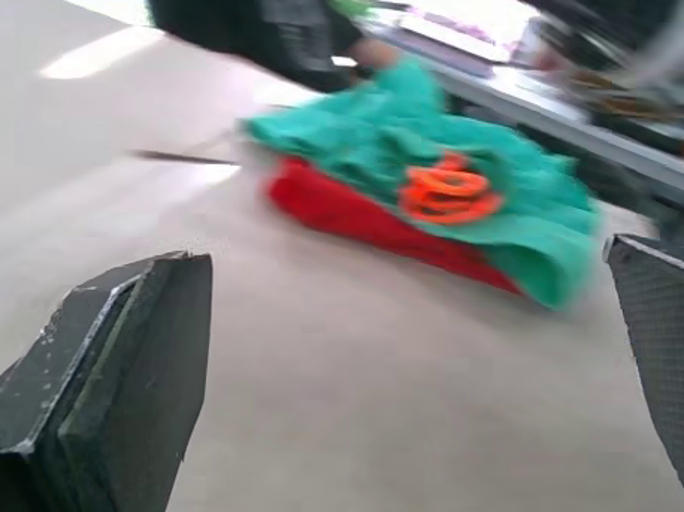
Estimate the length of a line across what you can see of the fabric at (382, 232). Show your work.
Actual size ≈ 14.1 cm
Endpoints: (277, 178), (470, 278)
Size in the image = √((470 − 277)² + (278 − 178)²) = 217 px
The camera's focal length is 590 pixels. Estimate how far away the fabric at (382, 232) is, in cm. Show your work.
Depth = focal length × actual size ÷ size in the image = 590 × 14.1 ÷ 217 = 38.3 cm
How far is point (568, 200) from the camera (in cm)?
43.7
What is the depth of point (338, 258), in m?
0.351
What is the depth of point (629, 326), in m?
0.093
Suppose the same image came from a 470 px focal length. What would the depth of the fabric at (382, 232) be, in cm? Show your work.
Depth = focal length × actual size ÷ size in the image = 470 × 14.1 ÷ 217 = 30.5 cm
